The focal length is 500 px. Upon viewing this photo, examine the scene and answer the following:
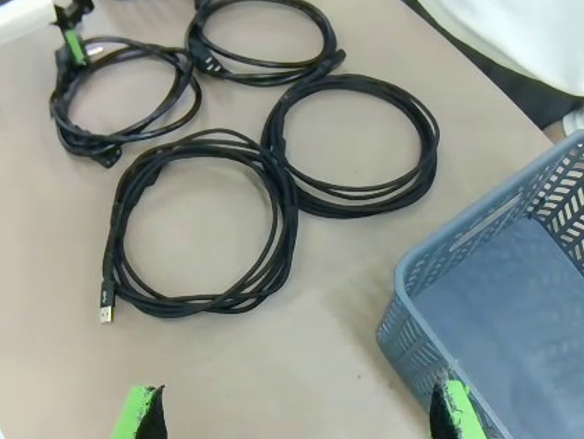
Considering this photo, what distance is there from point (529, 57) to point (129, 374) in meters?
0.52

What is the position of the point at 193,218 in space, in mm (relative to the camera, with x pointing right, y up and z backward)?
(-86, 1, -435)

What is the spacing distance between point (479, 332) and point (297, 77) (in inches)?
11.98

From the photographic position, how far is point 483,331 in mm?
395

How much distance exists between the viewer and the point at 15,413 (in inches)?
13.91

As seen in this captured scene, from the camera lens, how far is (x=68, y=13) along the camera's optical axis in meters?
0.38

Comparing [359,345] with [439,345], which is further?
[359,345]

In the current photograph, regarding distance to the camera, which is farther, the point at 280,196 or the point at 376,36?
the point at 376,36

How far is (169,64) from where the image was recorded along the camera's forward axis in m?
0.51

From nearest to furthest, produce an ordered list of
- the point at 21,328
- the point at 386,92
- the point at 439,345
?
1. the point at 439,345
2. the point at 21,328
3. the point at 386,92

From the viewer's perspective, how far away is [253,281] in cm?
39.7

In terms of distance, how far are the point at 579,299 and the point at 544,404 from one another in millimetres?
106

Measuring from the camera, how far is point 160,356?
381 millimetres

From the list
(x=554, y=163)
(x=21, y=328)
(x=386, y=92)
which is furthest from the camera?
(x=386, y=92)

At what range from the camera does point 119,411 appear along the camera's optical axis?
0.36 metres

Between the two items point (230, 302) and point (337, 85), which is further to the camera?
point (337, 85)

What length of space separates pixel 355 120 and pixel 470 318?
220 mm

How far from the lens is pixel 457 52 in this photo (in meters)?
0.54

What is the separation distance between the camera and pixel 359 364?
383 millimetres

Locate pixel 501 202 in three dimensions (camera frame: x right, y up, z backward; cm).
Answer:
(14.6, 1.4, -33.1)

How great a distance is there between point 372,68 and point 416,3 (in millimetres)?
167

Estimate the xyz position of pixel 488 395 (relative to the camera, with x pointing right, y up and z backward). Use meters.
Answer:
(0.161, -0.142, -0.371)

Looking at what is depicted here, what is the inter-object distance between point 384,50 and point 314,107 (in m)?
0.12
